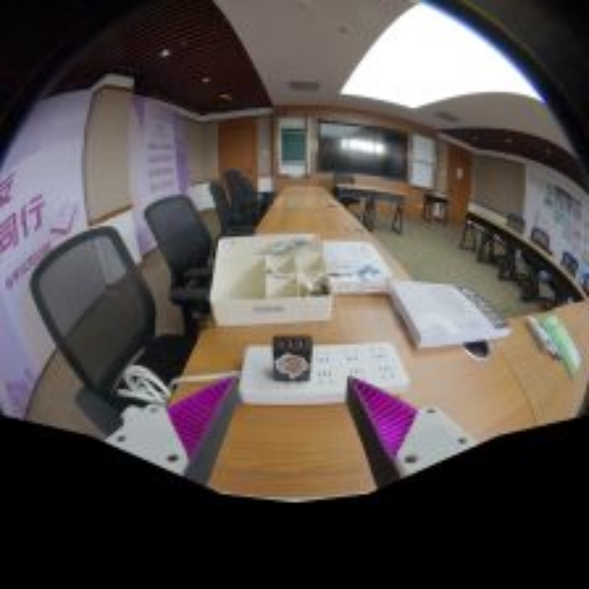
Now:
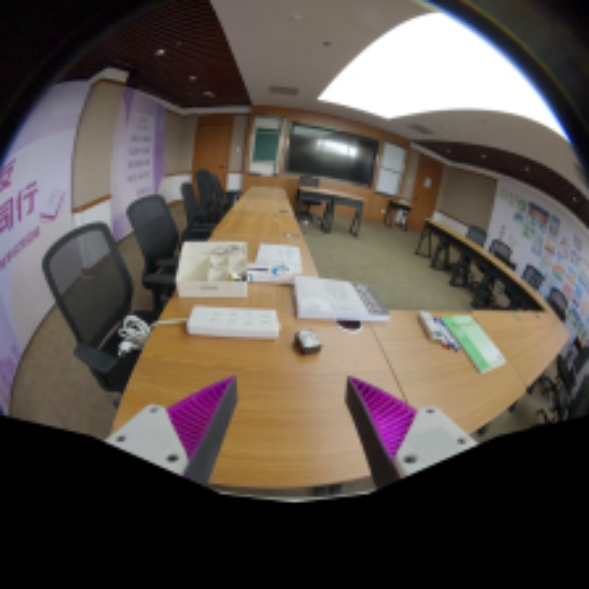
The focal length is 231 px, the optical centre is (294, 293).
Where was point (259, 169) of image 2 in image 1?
[289, 171]
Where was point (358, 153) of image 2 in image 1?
[389, 147]
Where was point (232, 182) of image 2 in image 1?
[263, 186]
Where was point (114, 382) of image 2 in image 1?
hidden
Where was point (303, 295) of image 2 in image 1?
[416, 311]
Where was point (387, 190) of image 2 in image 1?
[422, 184]
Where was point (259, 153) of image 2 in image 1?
[287, 155]
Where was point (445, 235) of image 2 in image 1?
[491, 227]
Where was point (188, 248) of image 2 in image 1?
[226, 247]
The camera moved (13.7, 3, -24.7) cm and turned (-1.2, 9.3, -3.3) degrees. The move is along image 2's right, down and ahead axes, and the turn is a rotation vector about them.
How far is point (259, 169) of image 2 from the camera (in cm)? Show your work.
Same point in image 1: (289, 171)
Lens distortion: too large to triangulate
Depth: about 475.4 cm
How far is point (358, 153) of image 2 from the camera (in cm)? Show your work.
Same point in image 1: (389, 147)
Lens distortion: too large to triangulate
Depth: about 470.1 cm
